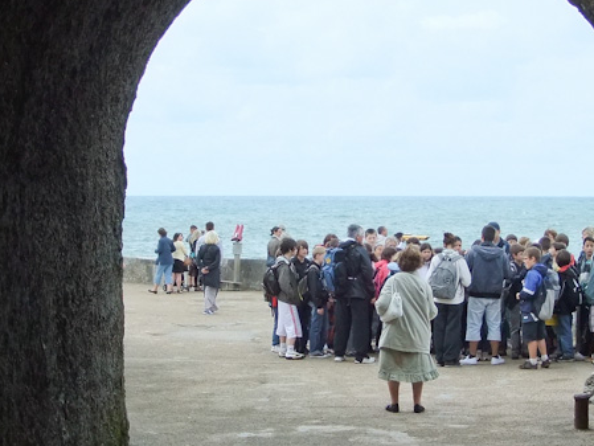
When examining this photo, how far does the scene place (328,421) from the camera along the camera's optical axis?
10.5 m

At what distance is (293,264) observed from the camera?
629 inches

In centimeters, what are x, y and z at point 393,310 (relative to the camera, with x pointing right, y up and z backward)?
(92, -83, -1098)

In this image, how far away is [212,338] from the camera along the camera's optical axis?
59.5 feet

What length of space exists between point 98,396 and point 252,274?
20391 millimetres

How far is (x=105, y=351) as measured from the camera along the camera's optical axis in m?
7.69

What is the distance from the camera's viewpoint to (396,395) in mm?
11115

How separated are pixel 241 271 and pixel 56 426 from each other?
2174 centimetres

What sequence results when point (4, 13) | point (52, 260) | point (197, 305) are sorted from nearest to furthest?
point (4, 13) → point (52, 260) → point (197, 305)

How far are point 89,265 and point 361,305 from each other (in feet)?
28.3

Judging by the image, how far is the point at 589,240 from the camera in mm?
16256

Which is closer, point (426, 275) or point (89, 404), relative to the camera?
point (89, 404)

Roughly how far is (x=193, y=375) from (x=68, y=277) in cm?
742

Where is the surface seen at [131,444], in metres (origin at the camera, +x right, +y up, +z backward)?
(-1.32, -1.76, -9.31)

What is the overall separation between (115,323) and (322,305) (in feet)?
25.6

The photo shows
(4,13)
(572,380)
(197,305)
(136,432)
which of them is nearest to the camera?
(4,13)

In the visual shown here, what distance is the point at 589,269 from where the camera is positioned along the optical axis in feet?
51.2

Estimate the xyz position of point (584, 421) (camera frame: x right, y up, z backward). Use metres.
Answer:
(2.52, -1.74, -9.98)

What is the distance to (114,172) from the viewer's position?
7945mm

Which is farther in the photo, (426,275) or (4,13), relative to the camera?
(426,275)

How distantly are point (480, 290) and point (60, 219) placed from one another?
31.4 ft

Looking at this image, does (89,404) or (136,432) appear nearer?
(89,404)

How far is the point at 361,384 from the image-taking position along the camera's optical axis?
43.3ft
